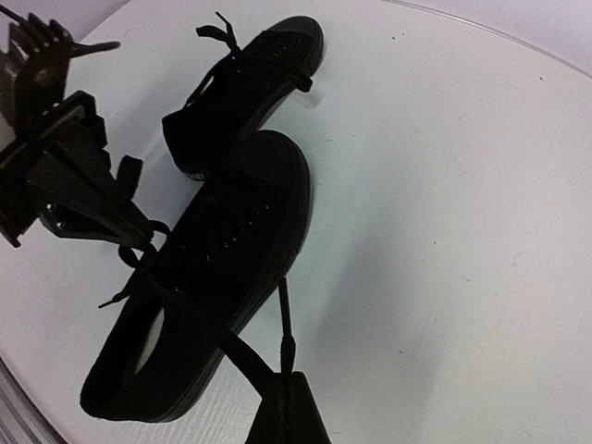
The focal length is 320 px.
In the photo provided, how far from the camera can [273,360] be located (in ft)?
0.70

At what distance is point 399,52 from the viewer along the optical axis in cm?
34.9

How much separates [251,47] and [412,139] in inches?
7.50

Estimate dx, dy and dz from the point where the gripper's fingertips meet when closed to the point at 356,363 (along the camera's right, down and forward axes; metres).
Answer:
(0.045, 0.048, 0.113)

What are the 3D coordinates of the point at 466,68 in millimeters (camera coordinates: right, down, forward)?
(224, -194, 327)

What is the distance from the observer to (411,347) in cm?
20.7

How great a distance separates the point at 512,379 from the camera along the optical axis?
0.594 feet

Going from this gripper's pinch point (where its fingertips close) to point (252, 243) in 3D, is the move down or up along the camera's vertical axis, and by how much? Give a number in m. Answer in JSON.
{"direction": "up", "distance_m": 0.037}

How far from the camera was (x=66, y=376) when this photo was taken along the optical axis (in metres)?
0.22

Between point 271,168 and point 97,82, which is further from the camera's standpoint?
point 97,82

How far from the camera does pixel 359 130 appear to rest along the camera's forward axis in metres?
0.30

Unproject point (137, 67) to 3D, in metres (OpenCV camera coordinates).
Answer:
(-0.229, -0.234, 0.406)

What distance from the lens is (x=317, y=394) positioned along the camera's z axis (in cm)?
20.1

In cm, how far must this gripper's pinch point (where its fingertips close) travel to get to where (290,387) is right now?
1.4

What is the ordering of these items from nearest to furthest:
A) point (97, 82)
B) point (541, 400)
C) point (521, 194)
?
point (541, 400), point (521, 194), point (97, 82)

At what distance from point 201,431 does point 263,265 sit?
13.5cm

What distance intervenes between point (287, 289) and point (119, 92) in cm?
36.6

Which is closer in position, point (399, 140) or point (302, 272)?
point (302, 272)

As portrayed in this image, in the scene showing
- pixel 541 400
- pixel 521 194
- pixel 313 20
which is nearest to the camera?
pixel 541 400

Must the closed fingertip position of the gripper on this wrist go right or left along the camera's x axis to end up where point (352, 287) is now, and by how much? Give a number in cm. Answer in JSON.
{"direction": "right", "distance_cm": 4.5}

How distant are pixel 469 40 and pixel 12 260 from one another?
67.5cm

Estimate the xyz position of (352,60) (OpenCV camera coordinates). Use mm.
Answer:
(77, -196, 347)

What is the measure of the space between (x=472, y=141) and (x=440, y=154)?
0.04 metres

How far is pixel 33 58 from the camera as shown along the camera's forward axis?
0.09m

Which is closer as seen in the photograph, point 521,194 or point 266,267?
point 266,267

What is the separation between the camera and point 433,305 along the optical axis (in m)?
0.22

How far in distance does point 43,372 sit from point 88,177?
0.741 feet
